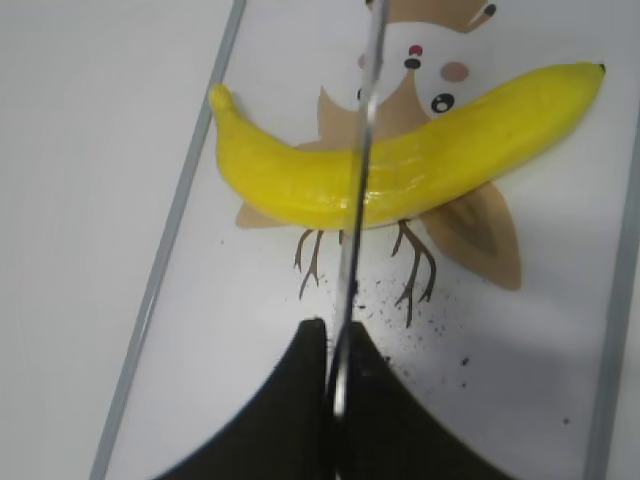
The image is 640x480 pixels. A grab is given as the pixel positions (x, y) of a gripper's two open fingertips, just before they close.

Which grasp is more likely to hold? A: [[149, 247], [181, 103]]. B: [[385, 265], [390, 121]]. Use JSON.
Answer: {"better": "B", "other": "misses"}

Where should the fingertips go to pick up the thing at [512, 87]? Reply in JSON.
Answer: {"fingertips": [[389, 253], [392, 132]]}

